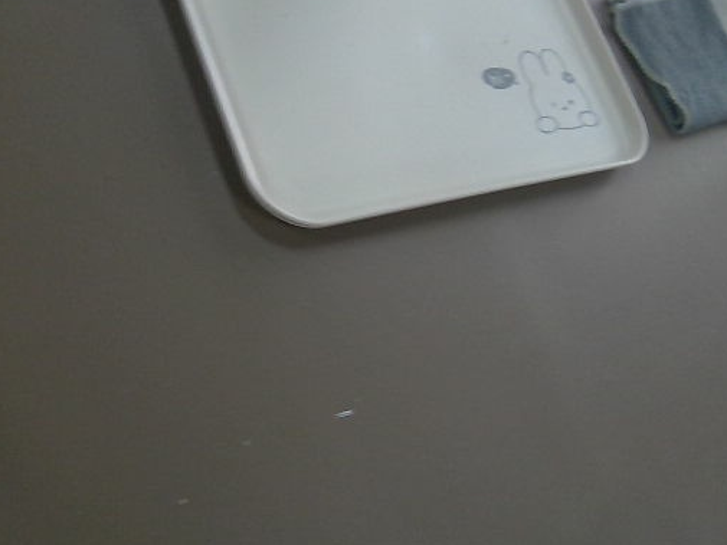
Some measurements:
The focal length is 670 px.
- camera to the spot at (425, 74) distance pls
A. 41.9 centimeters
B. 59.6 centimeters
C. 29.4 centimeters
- A
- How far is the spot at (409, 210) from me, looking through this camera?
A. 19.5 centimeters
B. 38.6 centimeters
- B
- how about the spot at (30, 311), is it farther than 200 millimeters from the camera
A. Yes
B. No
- A
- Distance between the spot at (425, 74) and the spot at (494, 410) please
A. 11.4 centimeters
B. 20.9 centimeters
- B
